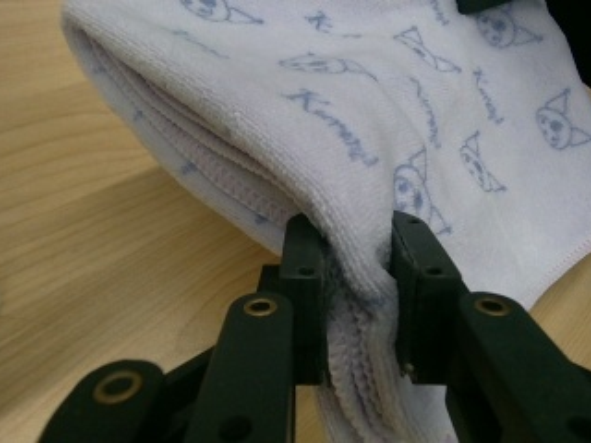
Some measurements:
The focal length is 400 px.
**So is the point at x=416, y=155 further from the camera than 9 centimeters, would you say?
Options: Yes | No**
Yes

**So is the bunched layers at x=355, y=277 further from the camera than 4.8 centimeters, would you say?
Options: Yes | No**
Yes

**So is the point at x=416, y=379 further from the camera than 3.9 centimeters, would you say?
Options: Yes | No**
Yes

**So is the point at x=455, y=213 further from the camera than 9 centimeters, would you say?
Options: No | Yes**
Yes

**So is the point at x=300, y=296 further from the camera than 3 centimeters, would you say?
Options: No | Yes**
Yes

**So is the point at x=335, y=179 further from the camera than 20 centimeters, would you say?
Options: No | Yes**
No

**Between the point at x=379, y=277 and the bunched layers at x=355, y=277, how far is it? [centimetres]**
0.5 centimeters.

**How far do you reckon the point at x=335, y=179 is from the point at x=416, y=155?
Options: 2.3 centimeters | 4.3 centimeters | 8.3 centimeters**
4.3 centimeters

